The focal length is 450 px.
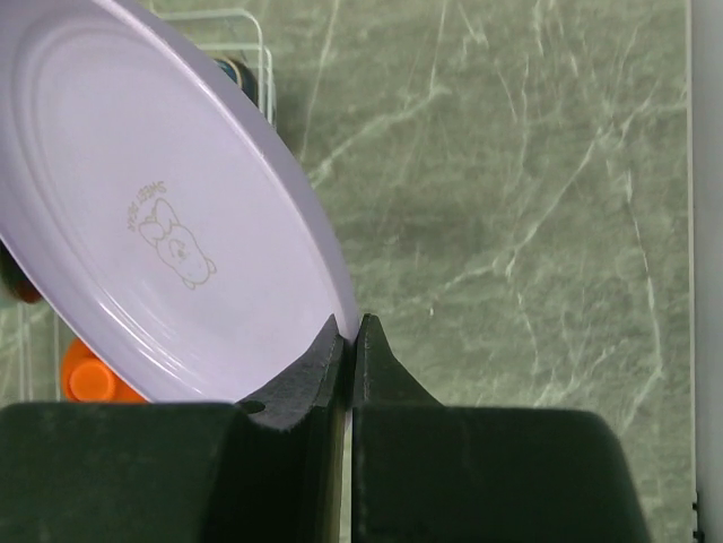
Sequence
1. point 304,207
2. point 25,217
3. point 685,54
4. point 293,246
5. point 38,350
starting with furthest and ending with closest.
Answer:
point 38,350 → point 685,54 → point 25,217 → point 293,246 → point 304,207

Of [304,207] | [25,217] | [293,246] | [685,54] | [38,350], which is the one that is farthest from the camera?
[38,350]

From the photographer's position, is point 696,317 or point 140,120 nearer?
point 140,120

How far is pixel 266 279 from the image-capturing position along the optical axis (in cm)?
16.4

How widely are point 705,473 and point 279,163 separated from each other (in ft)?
1.790

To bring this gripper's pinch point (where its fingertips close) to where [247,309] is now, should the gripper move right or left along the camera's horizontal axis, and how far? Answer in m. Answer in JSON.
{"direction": "left", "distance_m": 0.045}

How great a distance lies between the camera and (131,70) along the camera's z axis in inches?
5.75

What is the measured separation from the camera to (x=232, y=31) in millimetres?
471

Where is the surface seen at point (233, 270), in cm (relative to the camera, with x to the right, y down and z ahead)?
(-5.4, 0.1, 17.6)

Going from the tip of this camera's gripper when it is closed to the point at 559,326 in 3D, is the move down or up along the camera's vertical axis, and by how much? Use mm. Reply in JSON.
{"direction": "down", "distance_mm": 39}

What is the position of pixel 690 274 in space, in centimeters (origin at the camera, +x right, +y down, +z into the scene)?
(32.4, 0.5, 44.4)

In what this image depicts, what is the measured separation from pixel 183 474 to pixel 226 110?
105 millimetres

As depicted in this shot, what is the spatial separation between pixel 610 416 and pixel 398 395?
0.458 meters

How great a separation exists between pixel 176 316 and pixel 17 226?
85 millimetres

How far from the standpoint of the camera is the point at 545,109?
451 millimetres

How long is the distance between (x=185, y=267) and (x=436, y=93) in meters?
0.353

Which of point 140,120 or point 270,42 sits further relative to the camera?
point 270,42

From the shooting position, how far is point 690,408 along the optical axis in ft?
1.461

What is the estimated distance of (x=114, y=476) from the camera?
0.100 feet

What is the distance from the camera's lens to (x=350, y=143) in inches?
18.27

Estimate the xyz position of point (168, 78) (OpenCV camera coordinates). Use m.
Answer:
(-0.066, -0.062, 0.144)

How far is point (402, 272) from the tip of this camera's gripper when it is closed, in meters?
0.315

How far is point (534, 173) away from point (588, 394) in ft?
0.759

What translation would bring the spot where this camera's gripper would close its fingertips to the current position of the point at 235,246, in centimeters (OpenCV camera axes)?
(-4.5, -2.7, 1.7)

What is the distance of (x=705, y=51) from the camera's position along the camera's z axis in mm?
442

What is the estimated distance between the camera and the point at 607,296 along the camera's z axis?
449 mm
